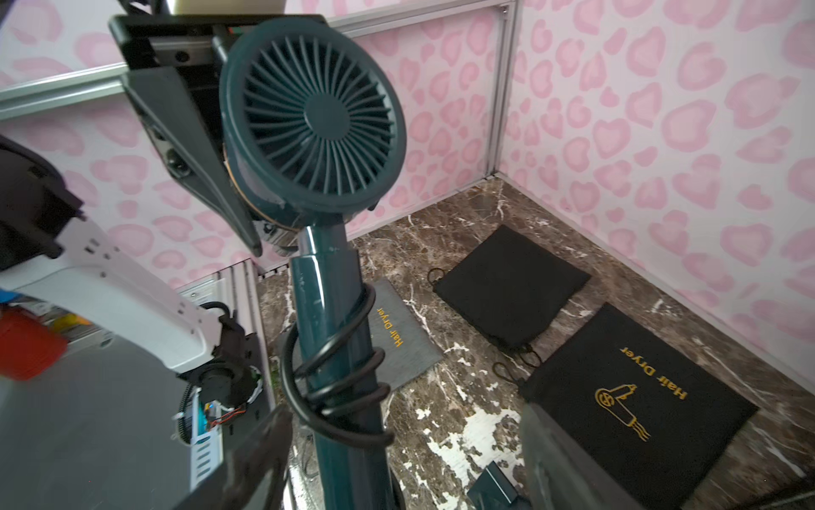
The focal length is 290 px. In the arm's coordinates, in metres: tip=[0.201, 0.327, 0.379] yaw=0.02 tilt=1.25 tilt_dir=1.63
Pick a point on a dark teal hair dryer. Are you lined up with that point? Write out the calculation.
Dark teal hair dryer: pixel (308, 127)
Where the gripper would land if lowered straight down: below the picture
Gap right in the picture ≈ -0.029 m
Gap up in the picture ≈ 0.071 m
Picture right, in the arm's axes = (cos(yaw), sin(yaw)) = (cos(0.02), sin(0.02)) = (1.000, 0.020)
Picture up, in the arm's axes = (-sin(yaw), cos(yaw)) = (-0.020, 1.000)
Move = gap right · picture right + gap up · picture up = -0.029 · (1.000, 0.020) + 0.071 · (-0.020, 1.000) = (-0.030, 0.070) m
New position = tip + move = (0.201, 0.327) + (-0.030, 0.070) = (0.171, 0.397) m
Distance to move = √((-0.030)² + 0.070²) = 0.076 m
Lined up (within 0.02 m)? 0.076 ≥ 0.02, so no
